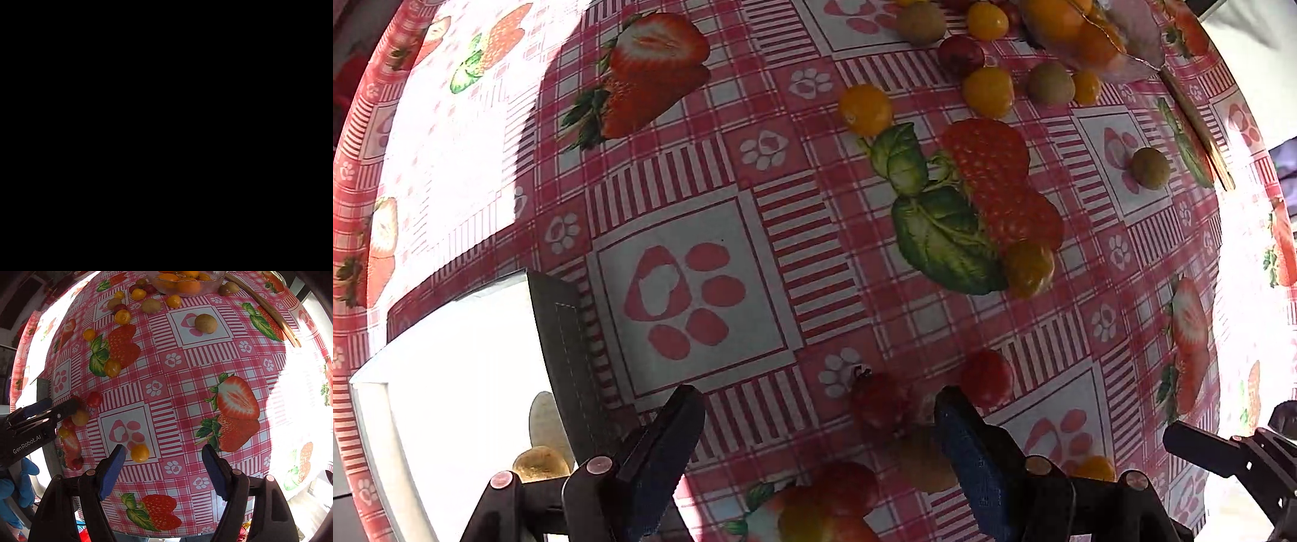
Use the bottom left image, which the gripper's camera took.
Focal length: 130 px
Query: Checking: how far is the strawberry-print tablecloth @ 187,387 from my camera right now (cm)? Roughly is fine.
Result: 14 centimetres or so.
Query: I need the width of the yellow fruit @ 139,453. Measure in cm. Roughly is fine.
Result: I'd say 2 centimetres.
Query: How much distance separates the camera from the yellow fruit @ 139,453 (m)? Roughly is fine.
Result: The depth is 0.13 metres.
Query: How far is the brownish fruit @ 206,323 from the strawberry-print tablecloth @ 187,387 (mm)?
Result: Best guess: 81 millimetres.
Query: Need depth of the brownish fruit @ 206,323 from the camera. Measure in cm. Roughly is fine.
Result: The brownish fruit @ 206,323 sits about 11 centimetres away.
